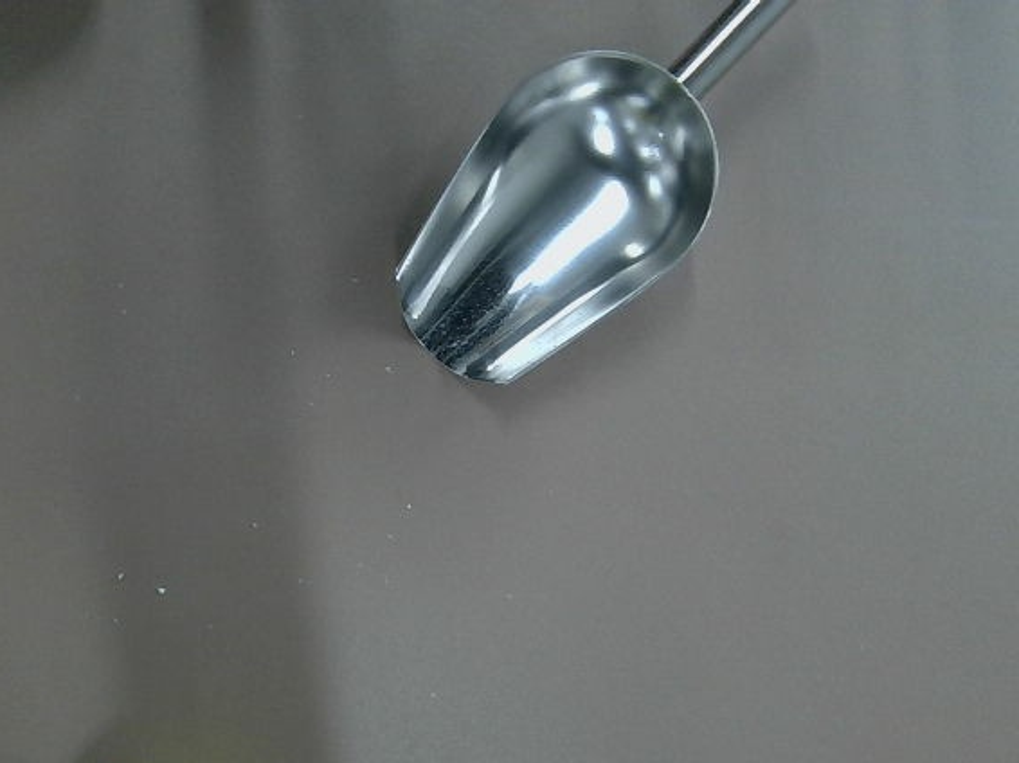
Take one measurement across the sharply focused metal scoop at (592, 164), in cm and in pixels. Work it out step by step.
Actual span ≈ 9.6 cm
Endpoints: (508, 101), (694, 240)
Apparent span = sqrt((694 - 508)^2 + (240 - 101)^2) = 232 px
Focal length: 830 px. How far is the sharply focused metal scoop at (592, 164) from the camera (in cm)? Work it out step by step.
Distance = focal length * actual span / apparent span = 830 * 9.6 / 232 = 34.3 cm
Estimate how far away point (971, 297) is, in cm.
38.0
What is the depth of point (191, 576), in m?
0.380
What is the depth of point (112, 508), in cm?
37.9
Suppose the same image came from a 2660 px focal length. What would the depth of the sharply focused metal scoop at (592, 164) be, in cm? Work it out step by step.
Distance = focal length * actual span / apparent span = 2660 * 9.6 / 232 = 110.1 cm
